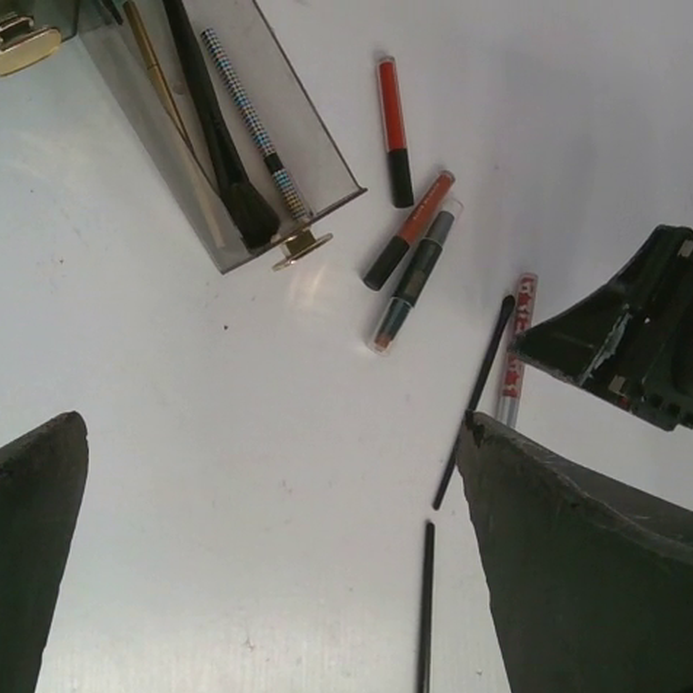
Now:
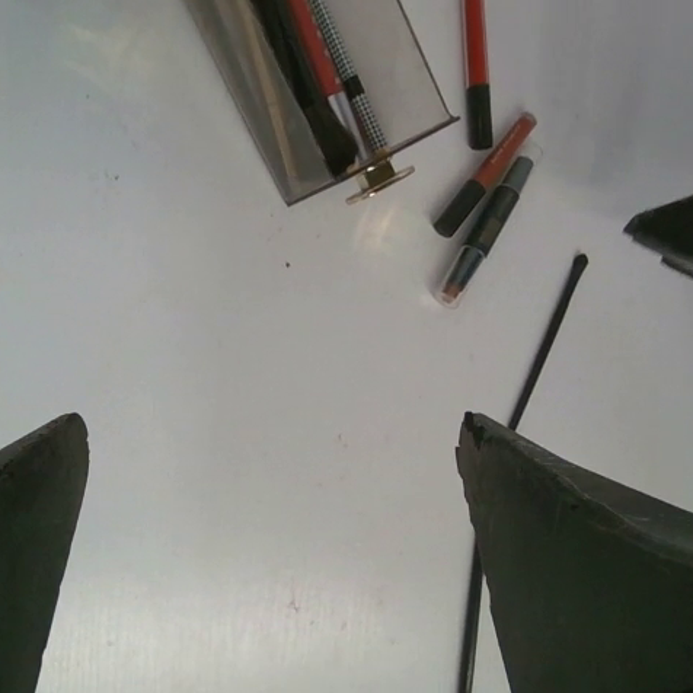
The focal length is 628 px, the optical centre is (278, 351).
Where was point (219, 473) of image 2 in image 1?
[170, 525]
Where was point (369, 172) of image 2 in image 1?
[290, 241]
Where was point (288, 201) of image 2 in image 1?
[222, 270]
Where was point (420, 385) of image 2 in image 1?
[359, 429]
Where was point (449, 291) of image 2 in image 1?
[380, 341]
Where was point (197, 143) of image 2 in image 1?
[134, 224]
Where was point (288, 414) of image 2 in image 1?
[234, 465]
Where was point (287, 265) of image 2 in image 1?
[225, 328]
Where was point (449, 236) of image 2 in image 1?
[377, 289]
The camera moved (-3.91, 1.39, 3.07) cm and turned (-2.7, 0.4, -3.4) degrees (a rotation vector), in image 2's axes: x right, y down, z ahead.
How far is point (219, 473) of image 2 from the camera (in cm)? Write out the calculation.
Match in image 1: (170, 525)
Lens distortion: small
Without the rotation = (170, 525) rotated by (2.7, -0.4, 3.4) degrees = (158, 487)
Disparity in x = 158 - 219 = -61 px
Pixels from centre = 158 - 278 = -120 px
Depth = (focal length · move right - pixels from centre · move ahead) / disparity = (628 · (-3.91) - (-120) · 3.07) / (-61) = (-2455.48 - (-368.4)) / (-61) = -2087.08 / (-61) = 34.2 cm
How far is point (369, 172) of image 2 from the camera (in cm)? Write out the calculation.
Match in image 1: (290, 241)
Lens distortion: small
Without the rotation = (290, 241) rotated by (2.7, -0.4, 3.4) degrees = (293, 211)
Disparity in x = 293 - 369 = -76 px
Pixels from centre = 293 - 278 = 15 px
Depth = (focal length · move right - pixels from centre · move ahead) / disparity = (628 · (-3.91) - 15 · 3.07) / (-76) = (-2455.48 - 46.05) / (-76) = -2501.53 / (-76) = 32.9 cm
